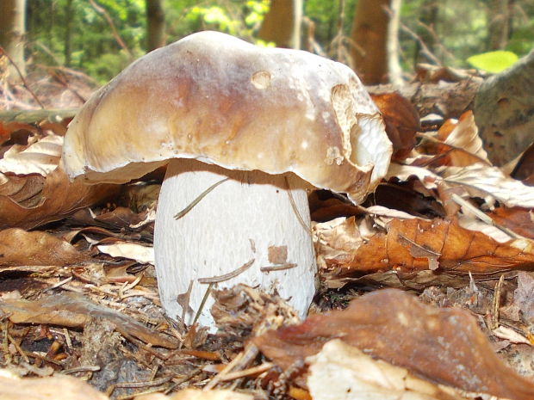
Ranking the twig located at (451, 147) and the white mushroom stem by depth, the farther comes out as the twig.
The depth of the mushroom located at (232, 158) is 222 mm.
distance from the white mushroom stem located at (232, 236) to the dry fallen leaf located at (418, 247) is roughly 67 mm
Seen from the camera, the brown beech leaf located at (399, 122) lies at a depth of 342 mm.
The actual distance between the mushroom located at (232, 158) and the twig located at (451, 147) is close to 162 mm.
